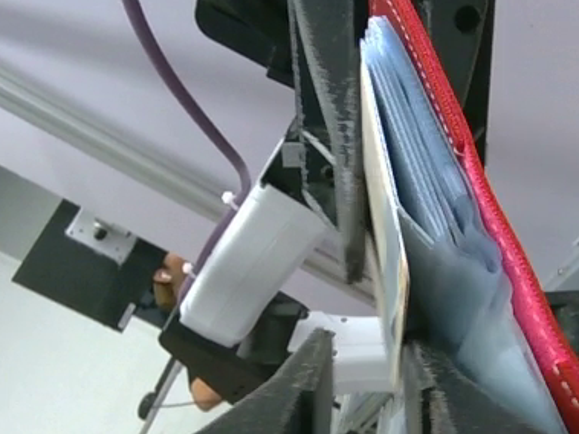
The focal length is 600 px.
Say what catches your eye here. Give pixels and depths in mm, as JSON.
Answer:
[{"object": "blue-grey inner sleeves", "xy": [446, 228], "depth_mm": 126}]

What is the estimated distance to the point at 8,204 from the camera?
11.095 feet

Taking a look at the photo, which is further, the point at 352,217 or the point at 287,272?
the point at 287,272

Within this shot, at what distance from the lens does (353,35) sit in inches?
7.38

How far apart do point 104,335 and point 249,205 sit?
9.267 ft

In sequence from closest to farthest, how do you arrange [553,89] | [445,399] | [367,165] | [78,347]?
[445,399] → [367,165] → [553,89] → [78,347]

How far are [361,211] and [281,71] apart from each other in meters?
0.164

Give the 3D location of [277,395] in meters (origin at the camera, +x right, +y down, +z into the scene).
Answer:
(-0.002, 0.029, 0.098)

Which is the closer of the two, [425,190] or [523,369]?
[523,369]

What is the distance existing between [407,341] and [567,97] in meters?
0.566

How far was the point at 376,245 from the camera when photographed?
6.28 inches

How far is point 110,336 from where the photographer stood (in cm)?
302.6

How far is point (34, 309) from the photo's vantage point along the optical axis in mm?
3004

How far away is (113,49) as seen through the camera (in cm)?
71.5

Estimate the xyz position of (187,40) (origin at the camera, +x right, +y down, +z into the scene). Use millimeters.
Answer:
(-107, -188, 684)

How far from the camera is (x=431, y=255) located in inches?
4.99

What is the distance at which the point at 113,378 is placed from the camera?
2.889 metres

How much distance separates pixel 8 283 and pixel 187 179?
260.2cm
